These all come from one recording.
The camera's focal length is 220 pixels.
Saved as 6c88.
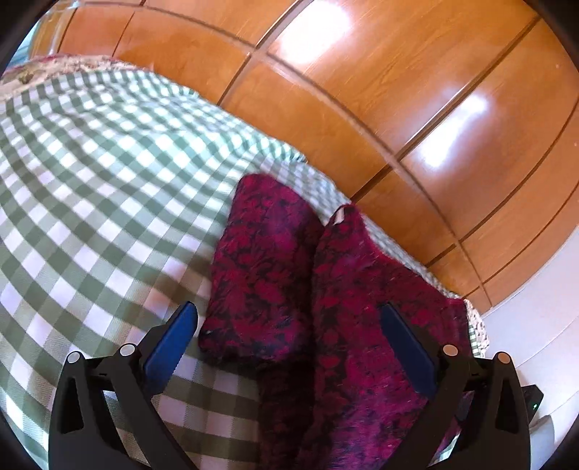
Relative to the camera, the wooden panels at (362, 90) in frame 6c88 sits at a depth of 36.5 centimetres.
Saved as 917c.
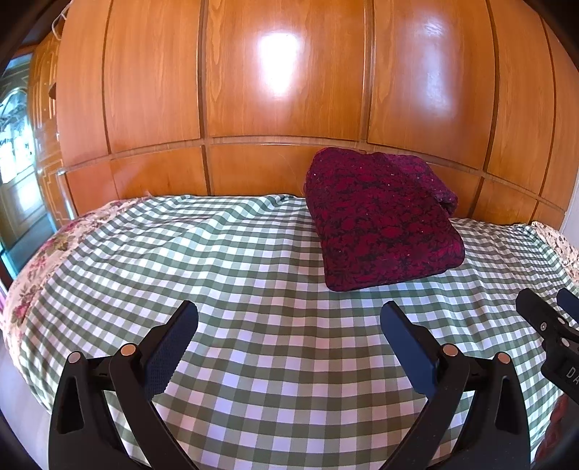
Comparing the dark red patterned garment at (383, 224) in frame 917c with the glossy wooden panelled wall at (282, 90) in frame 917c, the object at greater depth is the glossy wooden panelled wall.
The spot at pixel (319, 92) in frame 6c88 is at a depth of 38.2 centimetres.
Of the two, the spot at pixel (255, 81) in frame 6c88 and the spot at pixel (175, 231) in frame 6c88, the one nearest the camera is the spot at pixel (175, 231) in frame 6c88.
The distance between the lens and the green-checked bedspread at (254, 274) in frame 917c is 32.6 centimetres.
